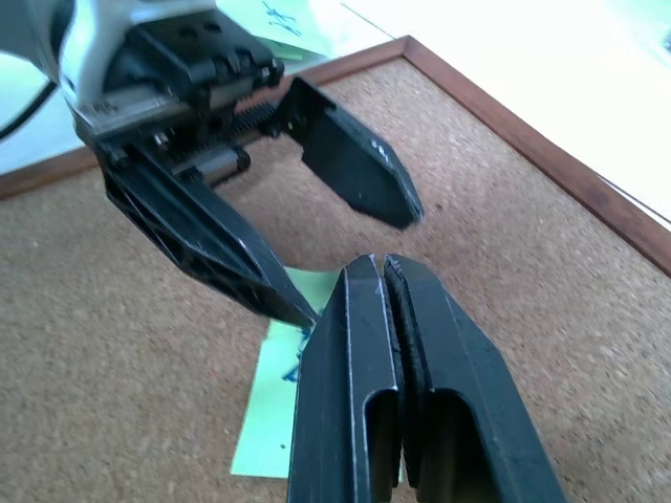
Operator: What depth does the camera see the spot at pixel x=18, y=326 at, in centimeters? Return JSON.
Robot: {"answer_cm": 16.5}
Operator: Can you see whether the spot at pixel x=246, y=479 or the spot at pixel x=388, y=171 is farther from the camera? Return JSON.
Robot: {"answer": "spot at pixel x=388, y=171"}
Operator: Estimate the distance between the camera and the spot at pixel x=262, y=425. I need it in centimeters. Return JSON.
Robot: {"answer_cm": 13.9}
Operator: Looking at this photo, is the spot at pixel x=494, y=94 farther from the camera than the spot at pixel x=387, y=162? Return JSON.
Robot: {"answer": true}
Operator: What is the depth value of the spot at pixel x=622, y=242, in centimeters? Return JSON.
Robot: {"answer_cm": 17.6}
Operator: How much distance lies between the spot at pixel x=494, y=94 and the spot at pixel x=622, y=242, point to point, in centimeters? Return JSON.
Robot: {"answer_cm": 11.8}
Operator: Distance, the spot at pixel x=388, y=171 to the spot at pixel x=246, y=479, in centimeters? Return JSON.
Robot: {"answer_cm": 11.7}
